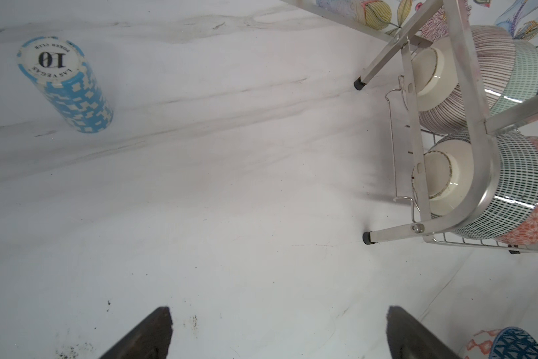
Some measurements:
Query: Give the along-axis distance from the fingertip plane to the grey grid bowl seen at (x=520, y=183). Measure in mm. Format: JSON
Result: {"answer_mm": 110}
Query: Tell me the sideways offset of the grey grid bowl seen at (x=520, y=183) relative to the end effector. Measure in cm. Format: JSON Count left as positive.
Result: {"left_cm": -20.9}
